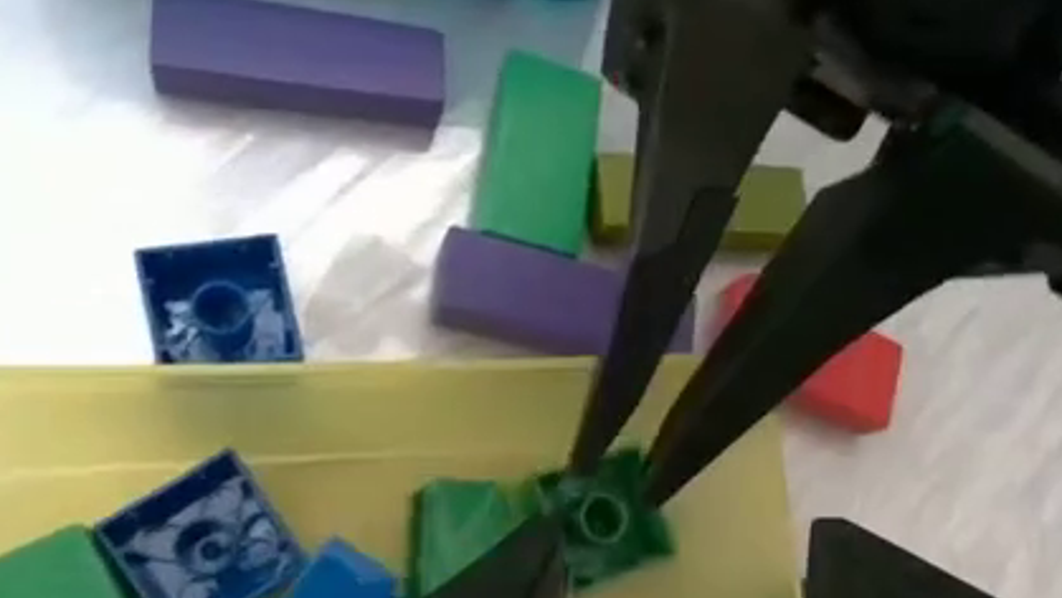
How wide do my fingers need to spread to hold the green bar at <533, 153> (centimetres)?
I'd estimate 3.2 centimetres.
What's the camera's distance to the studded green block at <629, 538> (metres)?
That's 0.211 metres.
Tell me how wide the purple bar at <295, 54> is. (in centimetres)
That'd be about 2.8 centimetres.
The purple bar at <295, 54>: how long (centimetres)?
I'd say 7.4 centimetres.
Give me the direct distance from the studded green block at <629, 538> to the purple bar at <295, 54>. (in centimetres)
That's roughly 15.6 centimetres.
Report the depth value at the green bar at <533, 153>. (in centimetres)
23.7 centimetres from the camera.
